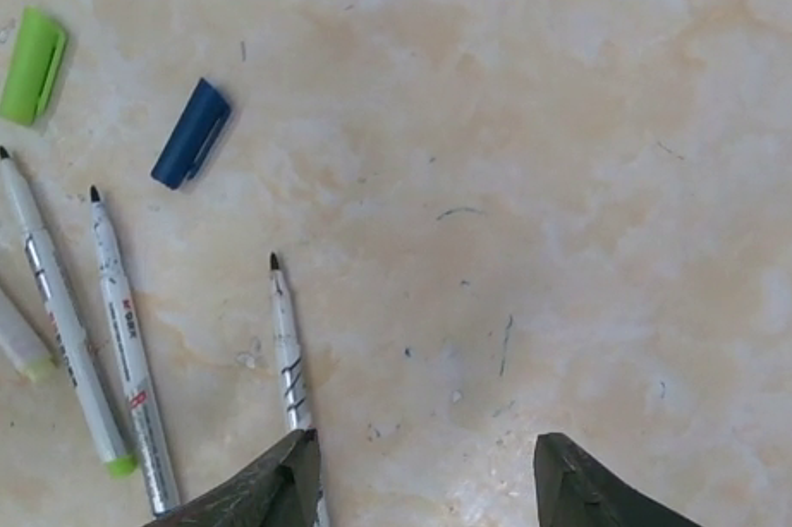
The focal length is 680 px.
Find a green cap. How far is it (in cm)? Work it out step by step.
Position in the image: (40, 43)
Edges: (19, 122), (47, 17)
Span in the image = √((47 − 19)² + (122 − 17)²) = 109 px
True span ≈ 4.0 cm
Distance from the camera = focal length × true span / span in the image = 680 × 4.0 / 109 = 25.0 cm
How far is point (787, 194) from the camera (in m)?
0.268
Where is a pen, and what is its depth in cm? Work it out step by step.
Position in the image: (40, 249)
Edges: (1, 148), (122, 474)
Span in the image = √((122 − 1)² + (474 − 148)²) = 348 px
True span ≈ 13.3 cm
Distance from the camera = focal length × true span / span in the image = 680 × 13.3 / 348 = 26.0 cm
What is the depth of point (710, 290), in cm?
27.0
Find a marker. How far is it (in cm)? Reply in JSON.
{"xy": [287, 352], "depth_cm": 25.9}
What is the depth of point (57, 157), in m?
0.259
